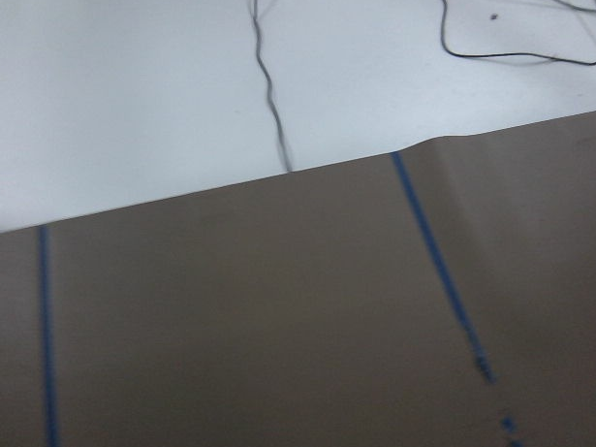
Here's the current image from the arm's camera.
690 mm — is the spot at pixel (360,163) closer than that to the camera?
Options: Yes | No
Yes
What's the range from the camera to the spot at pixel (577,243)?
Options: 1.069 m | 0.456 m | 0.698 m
0.456 m
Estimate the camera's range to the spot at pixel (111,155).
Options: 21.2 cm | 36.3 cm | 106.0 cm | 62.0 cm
62.0 cm
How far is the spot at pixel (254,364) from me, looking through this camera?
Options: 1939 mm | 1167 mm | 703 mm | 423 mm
423 mm
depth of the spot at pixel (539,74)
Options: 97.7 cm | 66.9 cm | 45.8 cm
66.9 cm
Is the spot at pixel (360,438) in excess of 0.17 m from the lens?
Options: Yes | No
Yes
